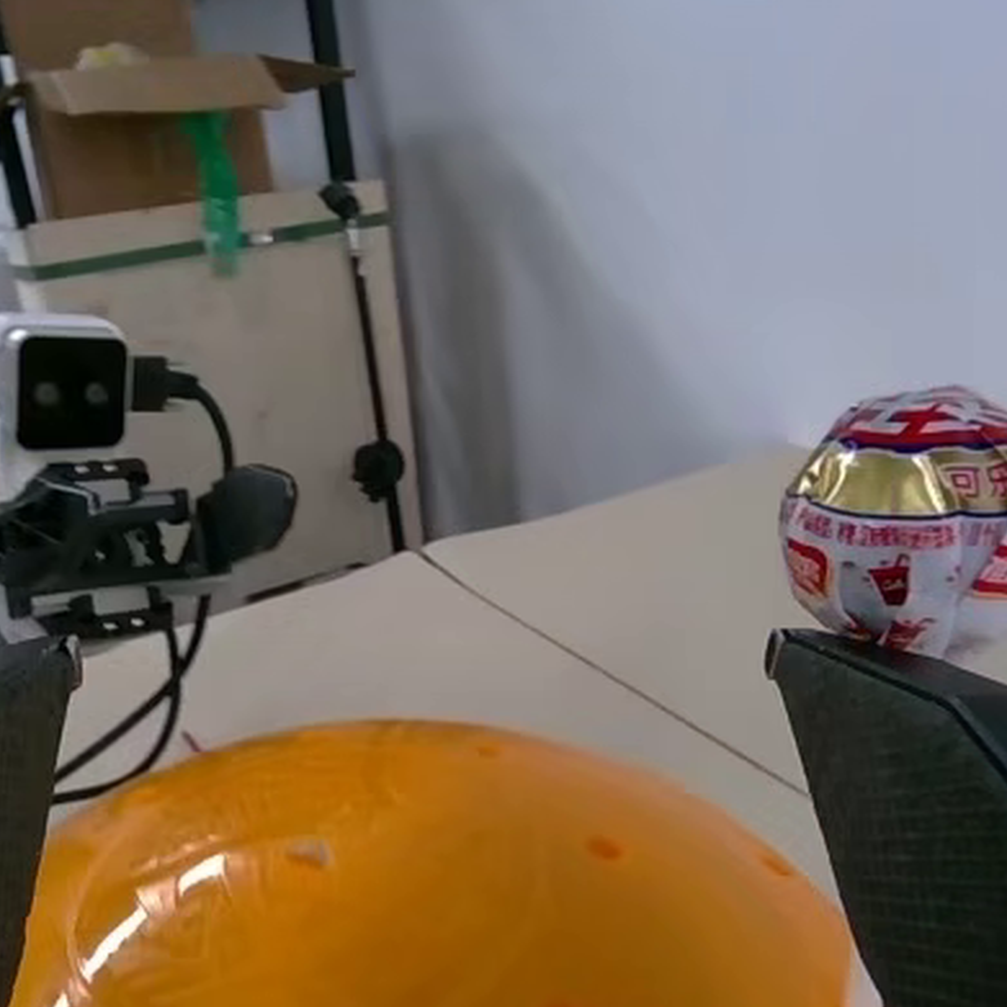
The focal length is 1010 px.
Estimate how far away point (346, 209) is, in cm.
96.1
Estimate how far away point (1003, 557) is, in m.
0.087
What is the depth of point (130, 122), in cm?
92.8
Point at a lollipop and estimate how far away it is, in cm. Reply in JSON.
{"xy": [931, 511], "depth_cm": 8.8}
